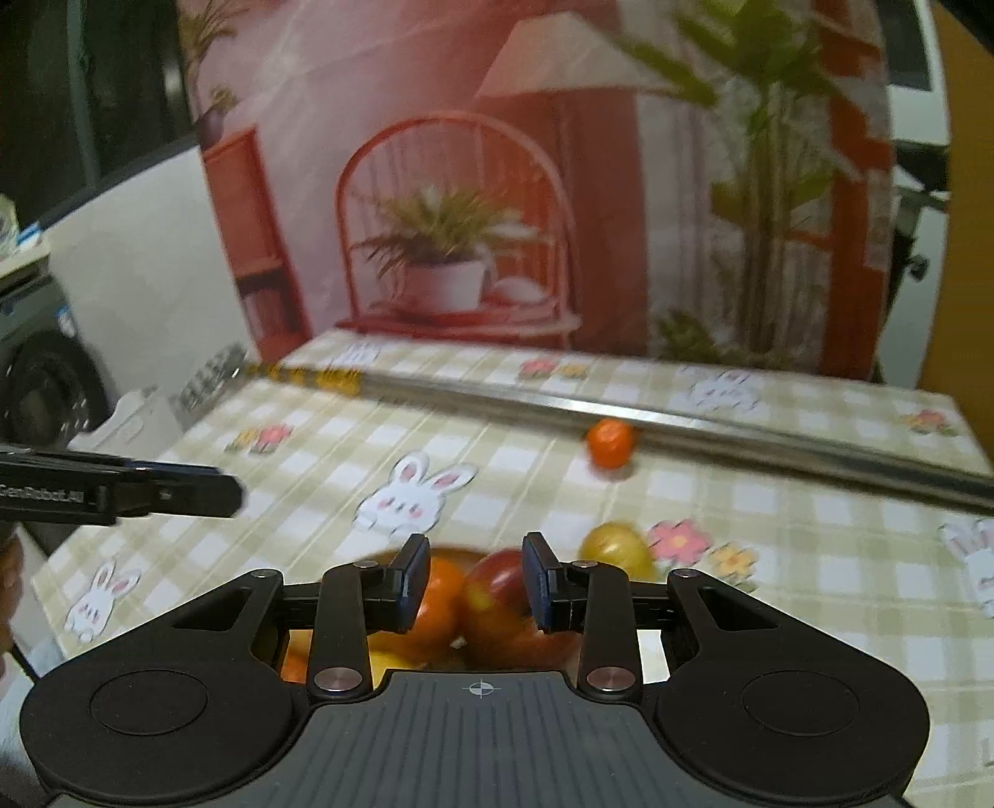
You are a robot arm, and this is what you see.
Between the metal bar @ (753,447) and the yellow fruit @ (615,542), the one lying at greater depth is the metal bar.
Of the two, the green checked cloth @ (864,568) and the small orange @ (609,439), the one nearest the camera is the green checked cloth.
A grasp on the small orange @ (609,439) requires a jaw opening of about 0.038 metres.
